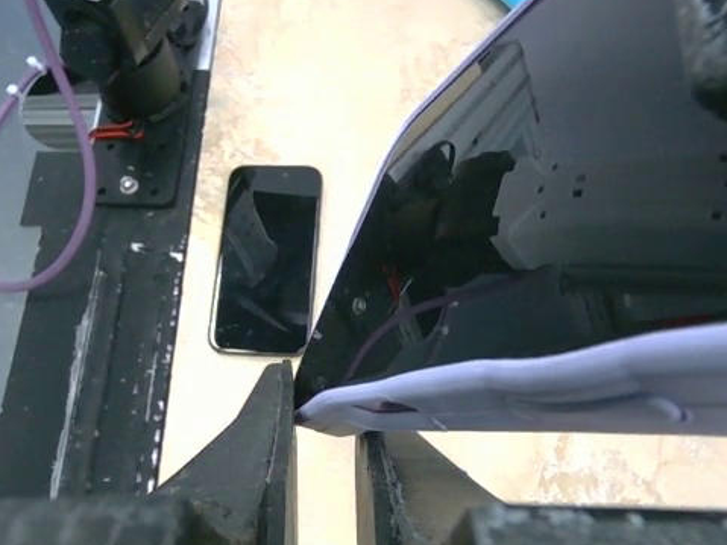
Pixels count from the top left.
Determine whether the phone is wider than 5 inches. Reply YES or NO.
NO
